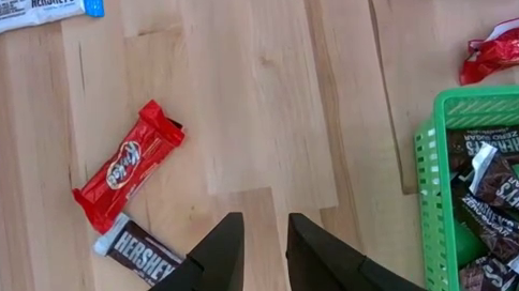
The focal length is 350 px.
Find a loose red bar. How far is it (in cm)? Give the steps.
Pixel: (129, 165)
Endpoints: (86, 216), (169, 118)
Apparent span = √((169 − 86)² + (216 − 118)²) = 128 px
Real span ≈ 8.6 cm
Distance = focal length × real span / apparent span = 350 × 8.6 / 128 = 23.5 cm
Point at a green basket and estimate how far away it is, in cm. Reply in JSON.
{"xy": [429, 175], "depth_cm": 20.8}
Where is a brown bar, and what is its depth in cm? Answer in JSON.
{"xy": [139, 255], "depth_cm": 23.6}
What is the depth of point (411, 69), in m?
0.239
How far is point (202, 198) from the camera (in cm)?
24.4
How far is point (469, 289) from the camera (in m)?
0.212
